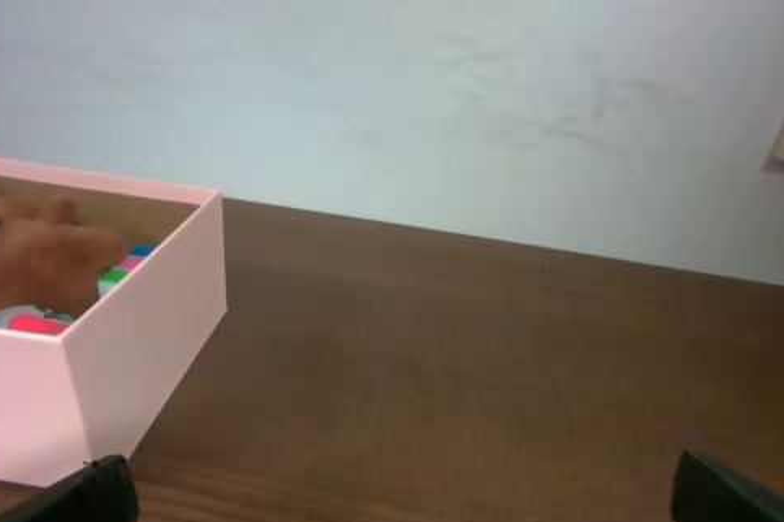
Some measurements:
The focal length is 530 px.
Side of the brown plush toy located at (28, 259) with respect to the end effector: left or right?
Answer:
The brown plush toy located at (28, 259)? left.
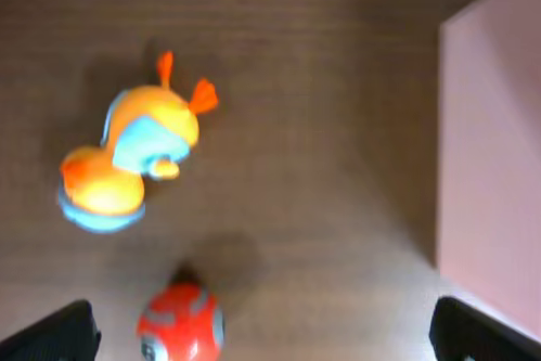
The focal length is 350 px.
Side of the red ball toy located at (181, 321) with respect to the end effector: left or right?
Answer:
The red ball toy located at (181, 321)? left.
